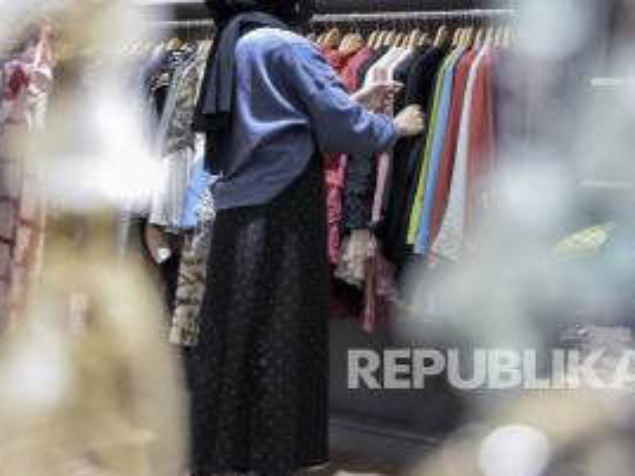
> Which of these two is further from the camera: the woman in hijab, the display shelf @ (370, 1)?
The display shelf
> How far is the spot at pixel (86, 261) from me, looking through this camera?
Approx. 1.52 m
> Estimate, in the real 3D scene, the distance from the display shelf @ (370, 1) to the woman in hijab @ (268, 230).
Approx. 1.11 m
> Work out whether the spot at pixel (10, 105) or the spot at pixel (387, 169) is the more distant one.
The spot at pixel (387, 169)
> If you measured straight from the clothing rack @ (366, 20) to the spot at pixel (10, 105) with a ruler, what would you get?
Approx. 2.65 m
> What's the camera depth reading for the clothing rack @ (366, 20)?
Approx. 3.98 m
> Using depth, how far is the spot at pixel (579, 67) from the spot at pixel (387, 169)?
Approx. 0.63 m
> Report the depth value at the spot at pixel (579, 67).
Approx. 3.54 m
